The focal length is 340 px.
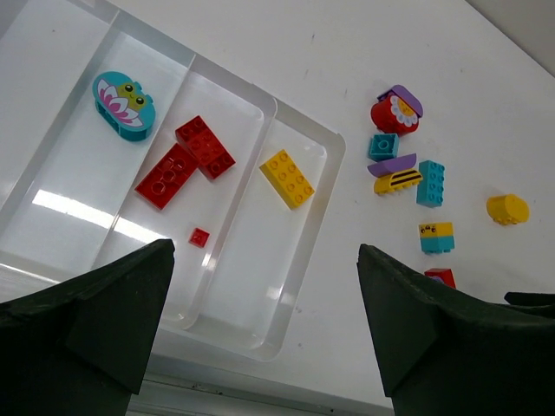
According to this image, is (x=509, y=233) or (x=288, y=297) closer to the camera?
(x=288, y=297)

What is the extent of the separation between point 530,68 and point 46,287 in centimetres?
88.1

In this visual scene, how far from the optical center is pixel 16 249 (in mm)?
296

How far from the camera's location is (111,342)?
0.096m

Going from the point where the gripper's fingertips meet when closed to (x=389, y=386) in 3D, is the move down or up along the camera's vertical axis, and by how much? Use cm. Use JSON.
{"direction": "down", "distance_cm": 3.8}

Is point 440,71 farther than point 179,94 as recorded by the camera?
Yes

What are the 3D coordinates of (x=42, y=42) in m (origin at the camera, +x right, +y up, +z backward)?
(-0.226, 0.162, -0.323)

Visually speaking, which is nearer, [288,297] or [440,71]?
[288,297]

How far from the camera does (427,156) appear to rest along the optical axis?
1.719 feet

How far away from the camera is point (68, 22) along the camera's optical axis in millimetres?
335

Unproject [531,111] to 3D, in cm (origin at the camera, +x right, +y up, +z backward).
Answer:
(49.7, 19.5, -65.9)

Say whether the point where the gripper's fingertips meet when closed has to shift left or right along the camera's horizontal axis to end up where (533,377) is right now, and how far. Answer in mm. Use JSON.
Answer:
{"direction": "right", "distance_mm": 45}

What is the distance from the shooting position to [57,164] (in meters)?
0.316

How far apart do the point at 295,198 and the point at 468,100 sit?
1.323ft

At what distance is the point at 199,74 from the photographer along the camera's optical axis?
1.255 ft

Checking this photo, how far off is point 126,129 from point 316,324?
300 millimetres

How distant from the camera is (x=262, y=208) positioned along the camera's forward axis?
39.6 cm

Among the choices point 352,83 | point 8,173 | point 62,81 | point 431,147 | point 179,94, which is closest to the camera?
point 8,173

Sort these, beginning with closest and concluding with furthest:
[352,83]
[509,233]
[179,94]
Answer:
1. [179,94]
2. [352,83]
3. [509,233]

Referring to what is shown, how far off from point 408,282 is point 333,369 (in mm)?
362

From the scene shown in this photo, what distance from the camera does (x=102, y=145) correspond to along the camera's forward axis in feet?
1.096

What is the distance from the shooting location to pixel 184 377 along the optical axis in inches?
14.01

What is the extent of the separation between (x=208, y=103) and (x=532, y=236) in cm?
61.0

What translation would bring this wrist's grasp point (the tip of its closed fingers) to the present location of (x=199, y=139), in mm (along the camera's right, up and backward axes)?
(-75, 92, -206)

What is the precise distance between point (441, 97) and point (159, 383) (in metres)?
0.573

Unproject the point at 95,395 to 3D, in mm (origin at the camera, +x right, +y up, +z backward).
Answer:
(-48, -49, -89)

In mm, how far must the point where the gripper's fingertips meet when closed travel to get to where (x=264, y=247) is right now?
245
